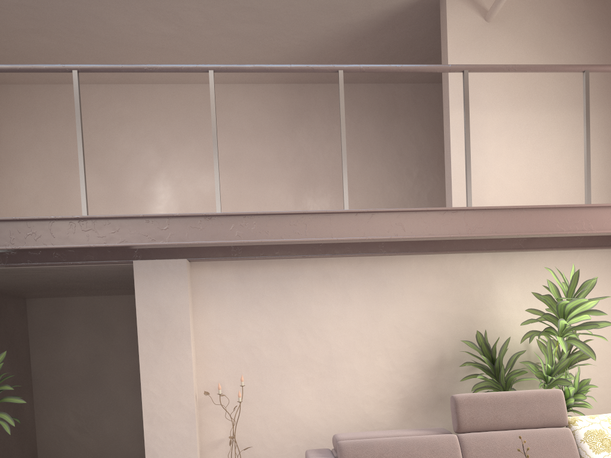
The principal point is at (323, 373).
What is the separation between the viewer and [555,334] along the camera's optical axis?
4021mm

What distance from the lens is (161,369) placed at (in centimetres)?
416

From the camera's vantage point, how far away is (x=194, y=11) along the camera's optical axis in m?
4.69

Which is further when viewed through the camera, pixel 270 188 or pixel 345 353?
pixel 270 188

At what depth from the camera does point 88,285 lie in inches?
216

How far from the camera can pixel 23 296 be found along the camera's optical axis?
6.28 meters

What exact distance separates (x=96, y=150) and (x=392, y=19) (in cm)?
337

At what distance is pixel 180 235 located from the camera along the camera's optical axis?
3615 millimetres

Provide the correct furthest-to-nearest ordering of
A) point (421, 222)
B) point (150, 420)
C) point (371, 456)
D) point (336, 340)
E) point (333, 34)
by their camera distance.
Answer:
point (333, 34)
point (336, 340)
point (150, 420)
point (421, 222)
point (371, 456)

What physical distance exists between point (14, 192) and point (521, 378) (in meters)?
5.56

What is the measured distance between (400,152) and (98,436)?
4.97 metres

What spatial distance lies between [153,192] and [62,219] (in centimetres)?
269

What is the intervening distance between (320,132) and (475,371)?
11.2ft

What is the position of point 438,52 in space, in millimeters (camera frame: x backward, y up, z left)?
(-5544, 3295, -1173)

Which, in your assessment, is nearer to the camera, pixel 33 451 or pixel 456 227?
pixel 456 227

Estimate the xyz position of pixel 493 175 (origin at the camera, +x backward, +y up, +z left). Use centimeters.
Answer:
(-460, 169, -144)

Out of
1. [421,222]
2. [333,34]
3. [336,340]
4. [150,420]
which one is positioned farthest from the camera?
[333,34]

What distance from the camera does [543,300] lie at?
13.5 feet

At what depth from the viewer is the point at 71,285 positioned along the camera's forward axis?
17.8 feet

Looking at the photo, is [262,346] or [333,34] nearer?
[262,346]

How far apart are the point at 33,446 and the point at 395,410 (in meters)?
4.58

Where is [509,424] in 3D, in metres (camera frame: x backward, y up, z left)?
(-3.63, -0.34, -1.25)

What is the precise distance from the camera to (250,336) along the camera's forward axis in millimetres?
4391
